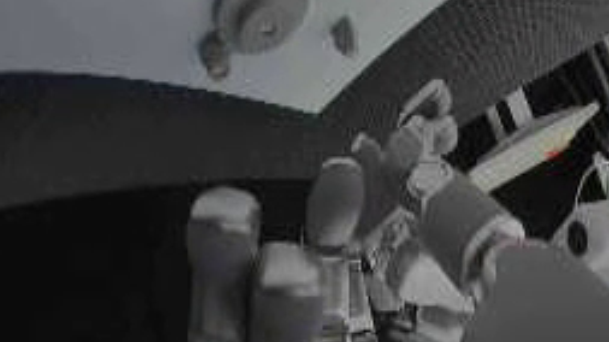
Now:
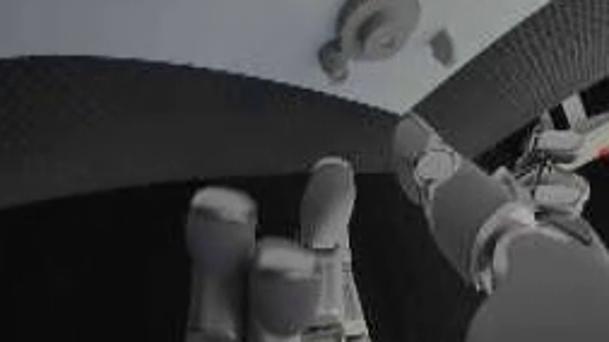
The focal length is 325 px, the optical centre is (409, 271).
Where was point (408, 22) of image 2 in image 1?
[290, 6]
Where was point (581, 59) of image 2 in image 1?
[516, 52]
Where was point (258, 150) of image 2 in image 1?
[158, 158]
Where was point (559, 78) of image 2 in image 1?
[494, 73]
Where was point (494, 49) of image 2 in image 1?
[411, 39]
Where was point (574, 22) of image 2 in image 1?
[501, 9]
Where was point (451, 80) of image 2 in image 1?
[367, 75]
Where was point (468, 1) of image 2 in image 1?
out of view
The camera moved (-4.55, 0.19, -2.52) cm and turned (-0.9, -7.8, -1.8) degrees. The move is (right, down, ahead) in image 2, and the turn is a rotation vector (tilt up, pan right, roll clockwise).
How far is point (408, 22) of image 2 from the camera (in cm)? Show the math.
Match in image 1: (290, 6)
Lens distortion: too large to triangulate
Depth by eye ≈ 20.2 cm
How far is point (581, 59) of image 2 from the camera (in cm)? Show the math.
Match in image 1: (516, 52)
Lens distortion: too large to triangulate
Depth by eye ≈ 43.5 cm
